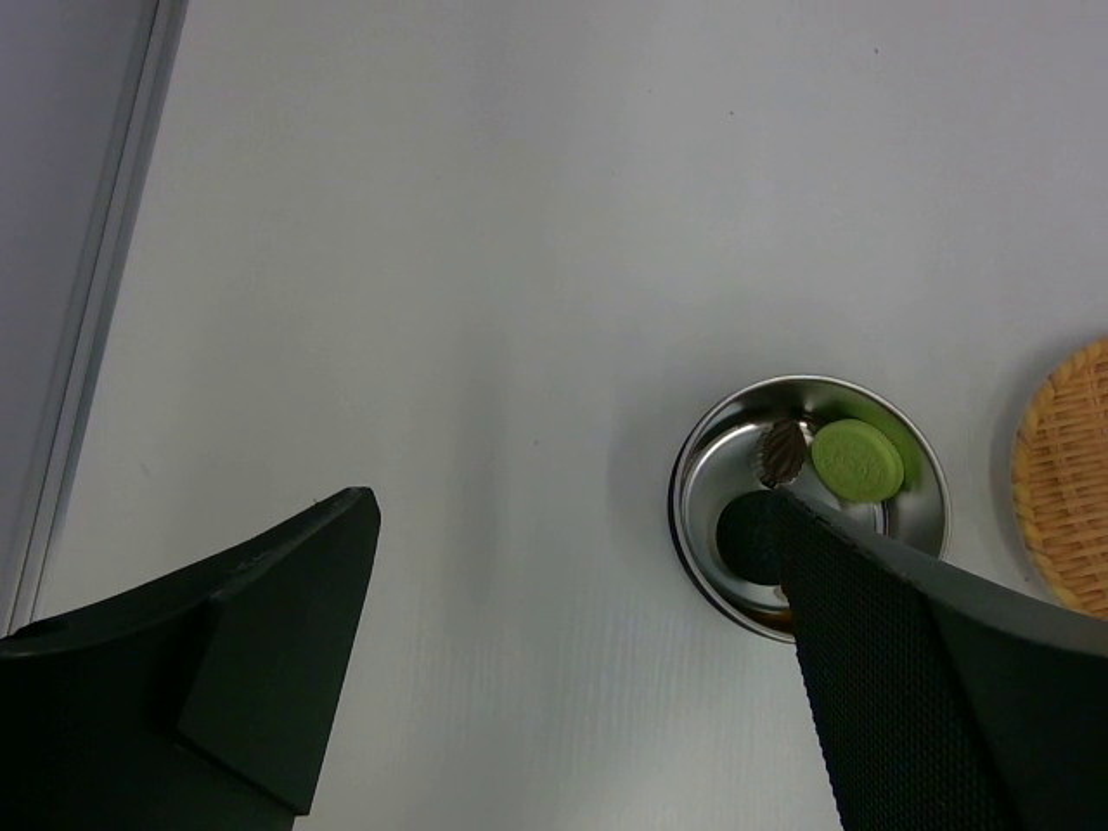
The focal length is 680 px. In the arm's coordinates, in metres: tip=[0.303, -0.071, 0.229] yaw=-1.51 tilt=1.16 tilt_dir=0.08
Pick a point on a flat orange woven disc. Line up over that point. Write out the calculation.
Flat orange woven disc: at (1065, 476)
Where the gripper would land: (596, 567)
Offset right in the image ≈ 0.233 m
Offset up in the image ≈ 0.041 m
Image right, in the arm's axes = (cos(yaw), sin(yaw)) = (cos(-1.51), sin(-1.51)) = (0.061, -0.998)
Image up, in the arm's axes = (-sin(yaw), cos(yaw)) = (0.998, 0.061)
Move = offset right · image right + offset up · image up = 0.233 · (0.061, -0.998) + 0.041 · (0.998, 0.061) = (0.055, -0.230) m
New position = tip + move = (0.303, -0.071) + (0.055, -0.230) = (0.358, -0.301) m
Length of the move = √(0.055² + (-0.230)²) = 0.236 m
Lined up already (within 0.02 m)? 0.236 ≥ 0.02, so no
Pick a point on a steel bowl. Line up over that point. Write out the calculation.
Steel bowl: at (736, 459)
Where the gripper would land: (596, 567)
Offset right in the image ≈ 0.074 m
Offset up in the image ≈ 0.054 m
Image right, in the arm's axes = (cos(yaw), sin(yaw)) = (cos(-1.51), sin(-1.51)) = (0.061, -0.998)
Image up, in the arm's axes = (-sin(yaw), cos(yaw)) = (0.998, 0.061)
Move = offset right · image right + offset up · image up = 0.074 · (0.061, -0.998) + 0.054 · (0.998, 0.061) = (0.058, -0.071) m
New position = tip + move = (0.303, -0.071) + (0.058, -0.071) = (0.361, -0.142) m
Length of the move = √(0.058² + (-0.071)²) = 0.092 m
Lined up already (within 0.02 m)? 0.092 ≥ 0.02, so no
